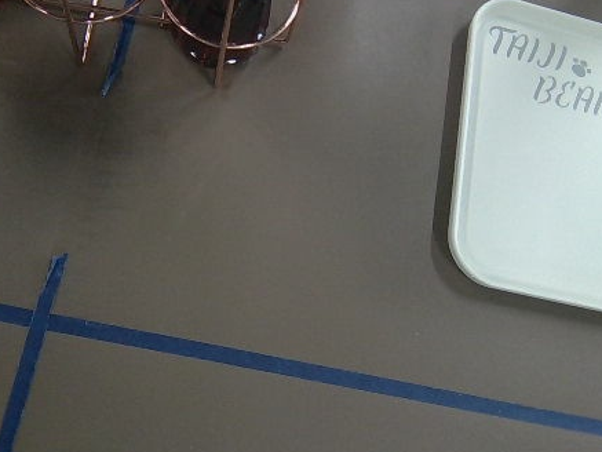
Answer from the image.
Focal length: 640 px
Input: Please identify which of pixel [101, 313] and pixel [422, 104] is nearest the camera. Format: JSON
Output: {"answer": "pixel [101, 313]"}
Input: Please estimate how far pixel [101, 313] lies from pixel [422, 104]. (in millimetres) Format: JSON
Output: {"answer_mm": 257}
Input: Between pixel [481, 392] and pixel [11, 416], what's closest to the camera? Format: JSON
Output: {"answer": "pixel [11, 416]"}
Input: I'd like the distance from the camera to pixel [379, 339]. (in millimetres) Format: JSON
Output: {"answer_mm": 405}
Input: What's the camera depth reading for pixel [473, 182]? (in millimetres) Format: JSON
Output: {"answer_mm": 443}
Input: What is the distance between pixel [473, 182] and pixel [11, 416], measured point to point? (in millimetres) Format: JSON
Output: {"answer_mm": 322}
Input: Give the depth of pixel [475, 392] relative to the camera. (in millimetres) Format: JSON
Output: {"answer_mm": 408}
